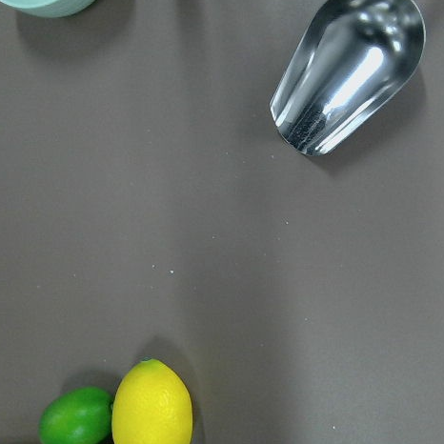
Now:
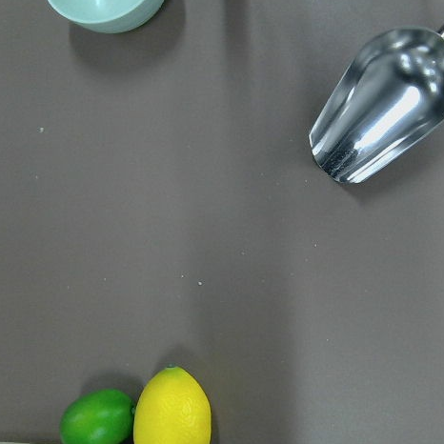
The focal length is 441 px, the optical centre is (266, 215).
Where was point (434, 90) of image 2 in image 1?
[398, 49]
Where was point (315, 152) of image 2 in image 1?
[279, 124]
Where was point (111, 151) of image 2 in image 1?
[68, 141]
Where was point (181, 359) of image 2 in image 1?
[158, 351]
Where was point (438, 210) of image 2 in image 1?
[411, 175]
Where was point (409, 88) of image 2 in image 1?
[371, 48]
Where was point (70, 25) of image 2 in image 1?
[15, 13]
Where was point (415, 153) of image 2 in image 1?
[383, 116]
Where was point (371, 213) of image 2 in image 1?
[342, 184]
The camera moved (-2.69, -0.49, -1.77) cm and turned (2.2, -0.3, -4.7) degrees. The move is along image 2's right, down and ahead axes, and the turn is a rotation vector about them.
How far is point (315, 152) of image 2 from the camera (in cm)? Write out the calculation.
In image 1: (279, 124)
Lens distortion: small
Corrected for the turn = (279, 124) rotated by (-2.2, 0.3, 4.7) degrees = (288, 143)
Shift in x = 288 − 315 = -27 px
Pixels from centre = 288 − 266 = 22 px
Depth = (focal length × move right − pixels from centre × move ahead) ÷ shift = (441 × (-2.69) − 22 × (-1.77)) ÷ (-27) = (-1186.29 − (-38.94)) ÷ (-27) = -1147.35 ÷ (-27) = 42.5 cm
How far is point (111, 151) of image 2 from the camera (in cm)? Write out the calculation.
In image 1: (68, 141)
Lens distortion: small
Corrected for the turn = (68, 141) rotated by (-2.2, 0.3, 4.7) degrees = (78, 143)
Shift in x = 78 − 111 = -33 px
Pixels from centre = 78 − 266 = -188 px
Depth = (focal length × move right − pixels from centre × move ahead) ÷ shift = (441 × (-2.69) − (-188) × (-1.77)) ÷ (-33) = (-1186.29 − 332.76) ÷ (-33) = -1519.05 ÷ (-33) = 46.0 cm
